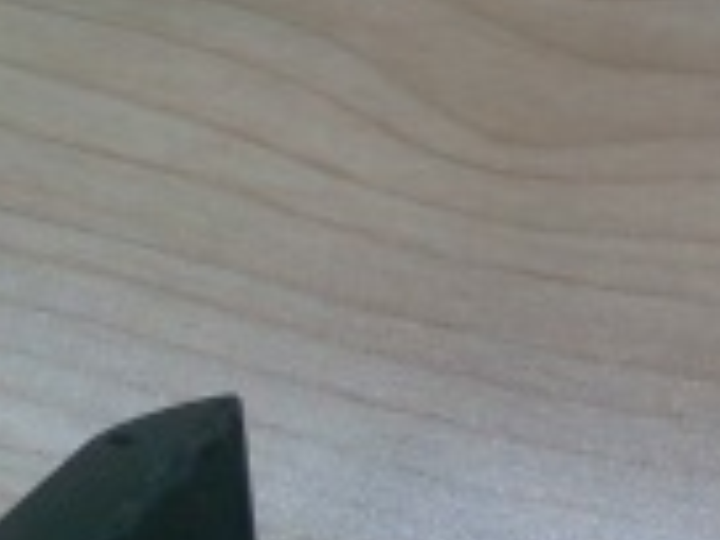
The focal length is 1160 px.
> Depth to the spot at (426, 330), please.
11.9 cm.
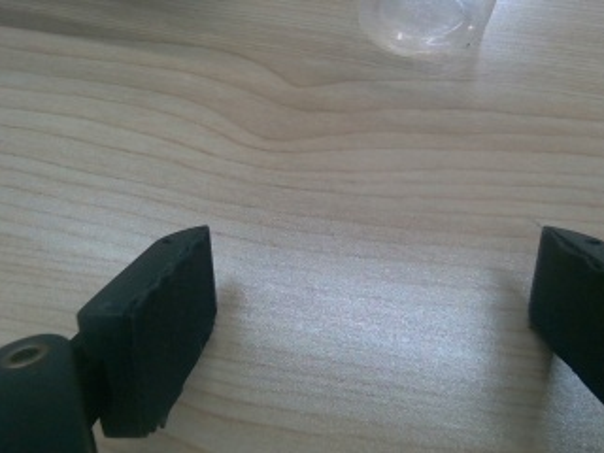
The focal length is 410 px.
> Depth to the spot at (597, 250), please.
7.1 cm.
